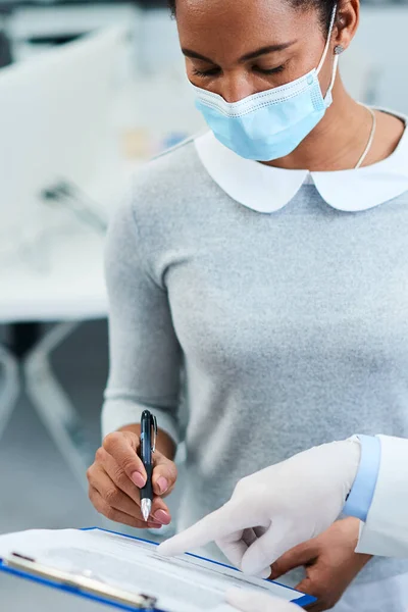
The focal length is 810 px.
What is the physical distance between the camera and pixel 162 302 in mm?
971

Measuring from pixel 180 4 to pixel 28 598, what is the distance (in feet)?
5.09

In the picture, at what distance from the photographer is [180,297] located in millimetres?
917

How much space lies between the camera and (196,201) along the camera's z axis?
0.92 meters

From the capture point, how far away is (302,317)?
2.82ft

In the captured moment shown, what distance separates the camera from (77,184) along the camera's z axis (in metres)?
2.17

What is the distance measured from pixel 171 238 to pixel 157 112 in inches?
78.9

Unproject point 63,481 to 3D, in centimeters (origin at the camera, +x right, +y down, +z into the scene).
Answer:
(-41, 52, 240)

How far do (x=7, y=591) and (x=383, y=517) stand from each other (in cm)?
147

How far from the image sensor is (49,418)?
2268 mm

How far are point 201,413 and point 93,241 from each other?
1164 mm

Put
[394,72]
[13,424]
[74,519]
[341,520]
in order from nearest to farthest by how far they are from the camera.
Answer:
1. [341,520]
2. [74,519]
3. [13,424]
4. [394,72]

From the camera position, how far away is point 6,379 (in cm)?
258

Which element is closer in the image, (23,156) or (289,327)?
(289,327)

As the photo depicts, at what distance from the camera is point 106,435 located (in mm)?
915

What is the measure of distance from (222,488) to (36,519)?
1359 mm

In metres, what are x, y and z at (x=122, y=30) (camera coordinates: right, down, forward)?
(-0.26, -0.89, 2.60)

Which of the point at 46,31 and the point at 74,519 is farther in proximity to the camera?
the point at 46,31

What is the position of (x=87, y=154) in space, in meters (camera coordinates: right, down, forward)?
(-0.32, -0.41, 2.20)

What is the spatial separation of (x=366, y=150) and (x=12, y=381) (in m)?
1.60

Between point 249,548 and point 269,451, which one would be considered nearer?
point 249,548

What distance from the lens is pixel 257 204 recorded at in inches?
35.2

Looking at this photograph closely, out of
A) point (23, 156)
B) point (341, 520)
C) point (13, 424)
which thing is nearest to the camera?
point (341, 520)
